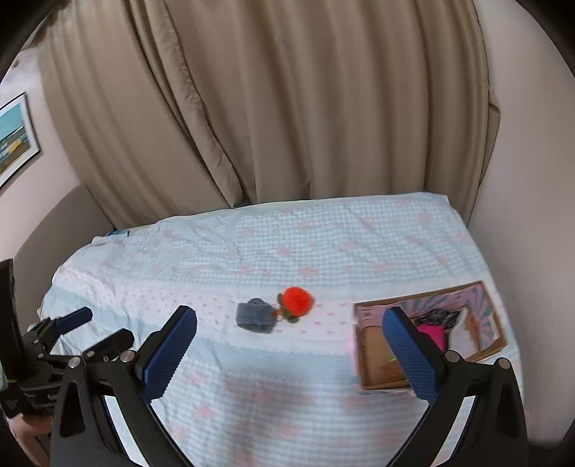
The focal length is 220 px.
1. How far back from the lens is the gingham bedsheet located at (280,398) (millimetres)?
379
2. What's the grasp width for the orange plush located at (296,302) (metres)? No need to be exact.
0.08
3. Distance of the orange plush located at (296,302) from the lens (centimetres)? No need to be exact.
49
